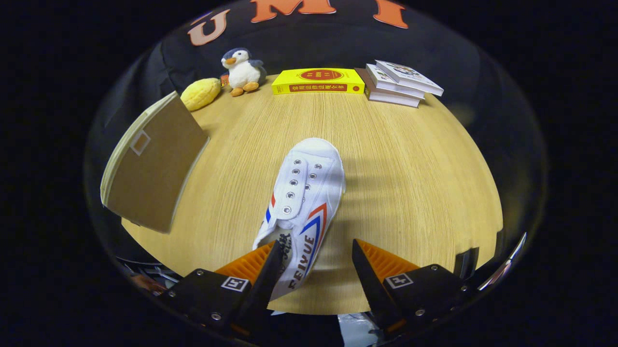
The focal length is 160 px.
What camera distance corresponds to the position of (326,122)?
0.30m

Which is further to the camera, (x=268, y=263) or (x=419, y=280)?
(x=268, y=263)

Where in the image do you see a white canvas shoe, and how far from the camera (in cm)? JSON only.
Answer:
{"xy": [304, 193], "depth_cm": 16.2}

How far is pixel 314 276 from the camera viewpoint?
167 millimetres

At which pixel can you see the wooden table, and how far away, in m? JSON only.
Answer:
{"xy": [410, 183], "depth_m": 0.225}

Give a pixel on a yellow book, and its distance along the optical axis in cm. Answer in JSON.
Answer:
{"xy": [317, 81], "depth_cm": 34.5}

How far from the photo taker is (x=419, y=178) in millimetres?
228

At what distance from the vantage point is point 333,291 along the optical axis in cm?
15.5

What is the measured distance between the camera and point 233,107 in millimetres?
371

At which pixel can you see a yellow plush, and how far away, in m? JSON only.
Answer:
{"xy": [200, 94], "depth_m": 0.352}

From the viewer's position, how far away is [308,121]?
30.5cm

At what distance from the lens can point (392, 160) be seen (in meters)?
0.25

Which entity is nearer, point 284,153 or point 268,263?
point 268,263

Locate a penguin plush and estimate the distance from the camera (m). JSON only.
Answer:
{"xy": [243, 71], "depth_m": 0.350}

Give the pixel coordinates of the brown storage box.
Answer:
(149, 164)

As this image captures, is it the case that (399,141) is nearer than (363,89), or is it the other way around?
(399,141)

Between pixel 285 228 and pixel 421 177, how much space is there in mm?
236

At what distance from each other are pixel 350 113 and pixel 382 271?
1.088 ft

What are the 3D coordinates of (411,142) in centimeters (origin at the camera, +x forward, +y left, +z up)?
(26.7, -19.6, 8.6)

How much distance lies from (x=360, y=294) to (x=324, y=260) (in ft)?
0.26

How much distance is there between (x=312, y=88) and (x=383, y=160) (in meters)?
0.30

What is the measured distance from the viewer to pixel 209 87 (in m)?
0.36

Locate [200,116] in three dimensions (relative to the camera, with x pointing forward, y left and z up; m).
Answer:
(0.377, 0.370, 0.237)
